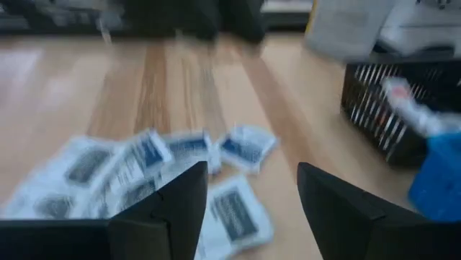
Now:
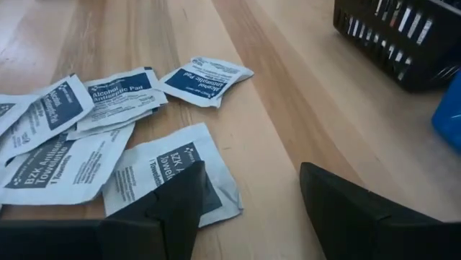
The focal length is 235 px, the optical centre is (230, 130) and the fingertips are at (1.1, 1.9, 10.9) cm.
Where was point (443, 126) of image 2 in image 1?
[416, 198]
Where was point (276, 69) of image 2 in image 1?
[298, 141]
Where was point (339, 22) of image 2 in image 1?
[345, 105]
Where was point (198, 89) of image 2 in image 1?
[242, 153]
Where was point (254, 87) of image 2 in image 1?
[283, 155]
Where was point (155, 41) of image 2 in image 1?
[207, 107]
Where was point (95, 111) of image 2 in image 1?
[171, 163]
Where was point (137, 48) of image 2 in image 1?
[193, 111]
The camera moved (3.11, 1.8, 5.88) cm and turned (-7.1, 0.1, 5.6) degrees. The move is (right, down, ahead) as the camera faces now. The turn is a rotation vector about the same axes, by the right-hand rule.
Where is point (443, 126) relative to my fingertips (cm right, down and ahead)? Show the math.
Match in image 1: (416, 198)
Lens distortion: small
Corrected for the turn = (416, 198) rotated by (7.1, -0.1, -5.6) degrees = (415, 150)
Disparity in x = 415 - 443 = -28 px
Pixels from centre = 415 - 230 = 185 px
Depth = (focal length * move right - pixels from centre * move ahead) / disparity = (235 * 3.11 - 185 * 5.88) / (-28) = (730.85 - 1087.8) / (-28) = -356.95 / (-28) = 12.7 cm
Right of the camera = (x - centre x) * depth / focal length = (443 - 230) * 12.7 / 235 = 11.5 cm
Down from the camera = (y - centre y) * depth / focal length = (126 - 130) * 12.7 / 235 = -0.2 cm
From the fingertips = (right, down, depth) - fingertips = (11.5, -0.2, 12.7) - (1.1, 1.9, 10.9) = (10.4, -2.1, 1.8) cm
Between the fingers? no
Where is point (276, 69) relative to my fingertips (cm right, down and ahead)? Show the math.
Match in image 1: (298, 141)
Lens distortion: small
Corrected for the turn = (298, 141) rotated by (7.1, -0.1, -5.6) degrees = (297, 105)
Disparity in y = 105 - 69 = 36 px
Pixels from centre = 105 - 130 = -25 px
Depth = (focal length * move down - pixels from centre * move ahead) / disparity = (235 * 1.8 - (-25) * 5.88) / 36 = (423 - (-147)) / 36 = 570 / 36 = 15.8 cm
Right of the camera = (x - centre x) * depth / focal length = (276 - 230) * 15.8 / 235 = 3.1 cm
Down from the camera = (y - centre y) * depth / focal length = (69 - 130) * 15.8 / 235 = -4.1 cm
From the fingertips = (right, down, depth) - fingertips = (3.1, -4.1, 15.8) - (1.1, 1.9, 10.9) = (2.0, -6.0, 4.9) cm
Between the fingers? no
